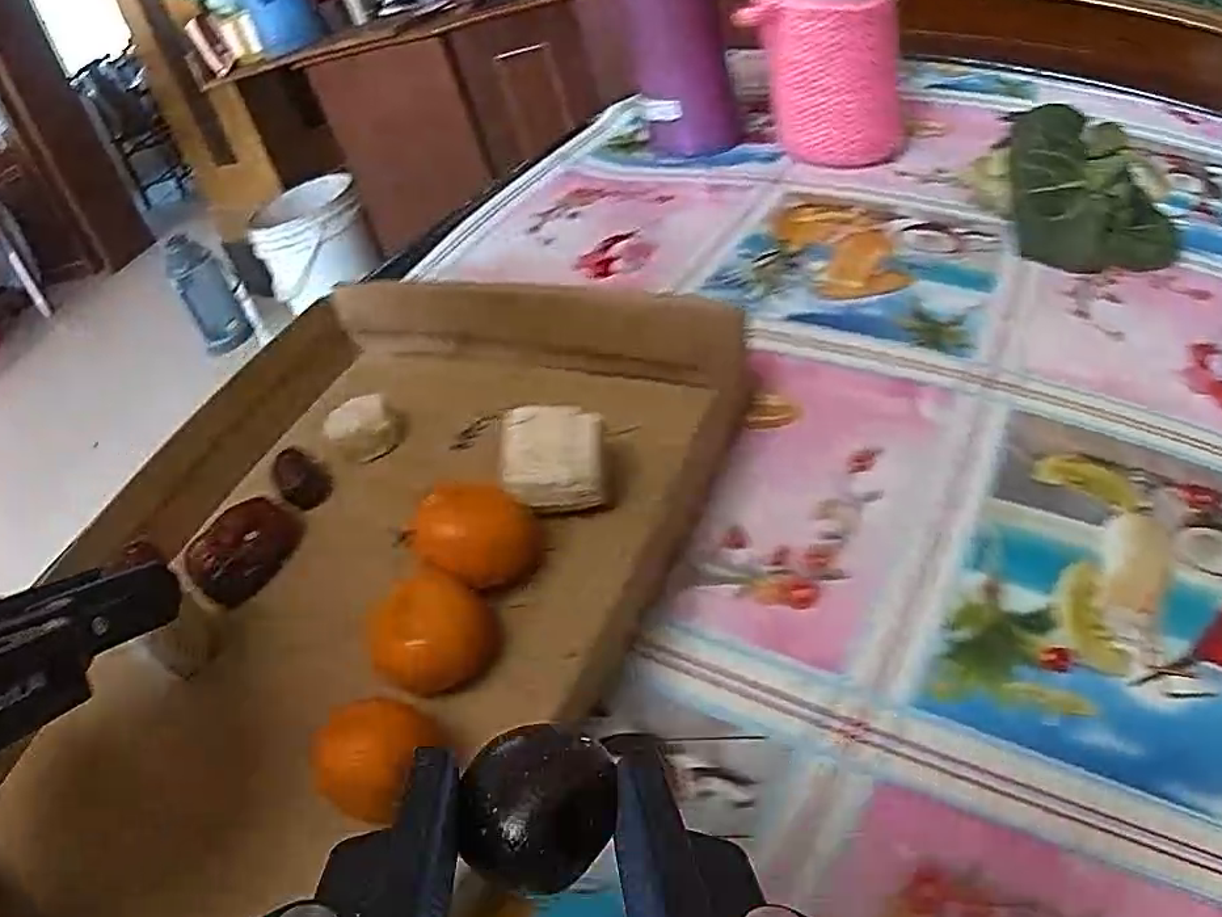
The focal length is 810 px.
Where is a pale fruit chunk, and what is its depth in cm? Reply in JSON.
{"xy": [550, 445], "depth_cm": 24.6}
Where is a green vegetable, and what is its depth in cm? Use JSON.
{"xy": [1081, 214], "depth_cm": 27.6}
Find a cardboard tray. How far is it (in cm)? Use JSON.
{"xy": [156, 817], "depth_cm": 22.5}
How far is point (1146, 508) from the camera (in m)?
0.200
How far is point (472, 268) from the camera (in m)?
0.412
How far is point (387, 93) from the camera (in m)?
1.410
